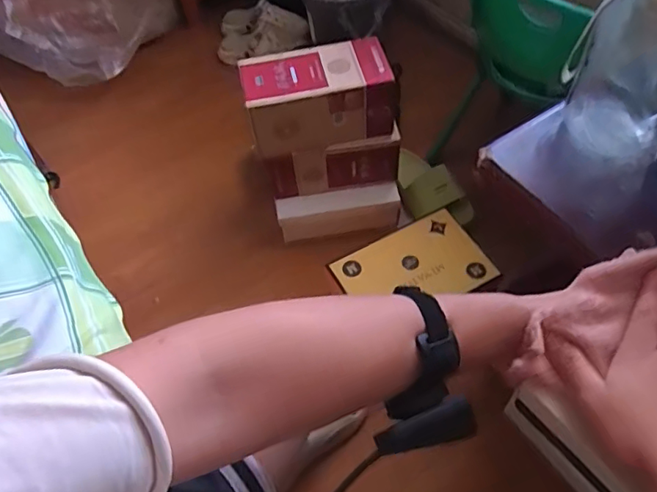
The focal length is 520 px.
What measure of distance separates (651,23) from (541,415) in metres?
0.430

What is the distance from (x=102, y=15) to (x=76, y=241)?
2.904 feet

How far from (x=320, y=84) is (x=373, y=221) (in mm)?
354

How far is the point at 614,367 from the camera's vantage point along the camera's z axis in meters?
0.378

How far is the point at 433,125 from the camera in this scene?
1.289 m

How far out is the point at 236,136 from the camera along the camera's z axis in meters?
1.360

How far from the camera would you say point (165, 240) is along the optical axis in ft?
3.981

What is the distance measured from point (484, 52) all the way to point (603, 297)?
2.702 ft

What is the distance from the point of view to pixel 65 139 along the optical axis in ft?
4.954

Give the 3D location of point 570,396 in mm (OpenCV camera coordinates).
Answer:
(175, 109, 376)

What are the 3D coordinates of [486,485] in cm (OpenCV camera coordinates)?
(26.1, 39.6, 86.1)

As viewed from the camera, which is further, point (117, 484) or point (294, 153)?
point (294, 153)

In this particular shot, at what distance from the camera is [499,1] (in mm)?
964

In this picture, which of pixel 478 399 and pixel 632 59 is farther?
pixel 478 399

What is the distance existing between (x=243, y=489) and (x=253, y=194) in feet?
2.807

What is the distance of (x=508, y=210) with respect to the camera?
4.279 feet

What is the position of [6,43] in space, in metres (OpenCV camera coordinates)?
(-0.859, -0.540, 1.409)

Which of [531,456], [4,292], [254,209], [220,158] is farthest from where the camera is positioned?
[220,158]

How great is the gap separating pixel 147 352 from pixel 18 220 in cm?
61.2

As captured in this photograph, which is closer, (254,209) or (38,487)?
(38,487)

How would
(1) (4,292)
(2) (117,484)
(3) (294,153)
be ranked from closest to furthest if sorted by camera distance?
(2) (117,484) < (1) (4,292) < (3) (294,153)

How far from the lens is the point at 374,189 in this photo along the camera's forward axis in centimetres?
112.9

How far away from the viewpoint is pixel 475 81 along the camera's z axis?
1181 millimetres
